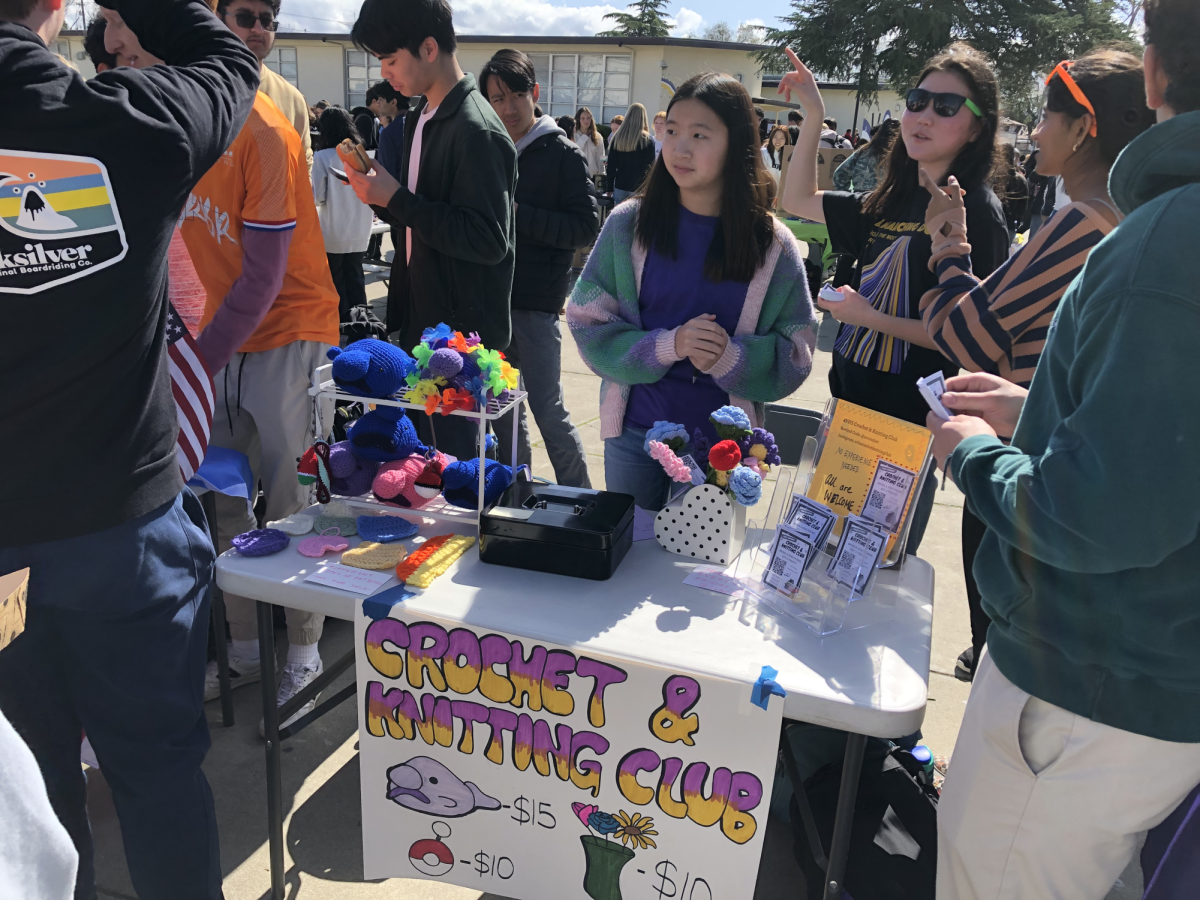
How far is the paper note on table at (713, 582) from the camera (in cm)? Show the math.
Edges: (685, 577), (743, 592)
Real span ≈ 12.0 cm
Span in the image = √((743 - 685)² + (592 - 577)²) = 60 px
Focal length ≈ 820 px
Distance = focal length × real span / span in the image = 820 × 12.0 / 60 = 164.0 cm
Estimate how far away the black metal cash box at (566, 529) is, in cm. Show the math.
Edges: (480, 517), (632, 540)
Real span ≈ 30.5 cm
Span in the image = √((632 - 480)² + (540 - 517)²) = 154 px
Distance = focal length × real span / span in the image = 820 × 30.5 / 154 = 162.4 cm
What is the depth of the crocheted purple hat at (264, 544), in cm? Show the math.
Edges: (233, 547), (288, 537)
Real span ≈ 11.5 cm
Span in the image = √((288 - 233)² + (547 - 537)²) = 56 px
Distance = focal length × real span / span in the image = 820 × 11.5 / 56 = 168.4 cm
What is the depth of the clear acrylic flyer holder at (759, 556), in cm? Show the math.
Edges: (806, 462), (737, 580)
Real span ≈ 25.9 cm
Span in the image = √((806 - 737)² + (580 - 462)²) = 137 px
Distance = focal length × real span / span in the image = 820 × 25.9 / 137 = 155.0 cm
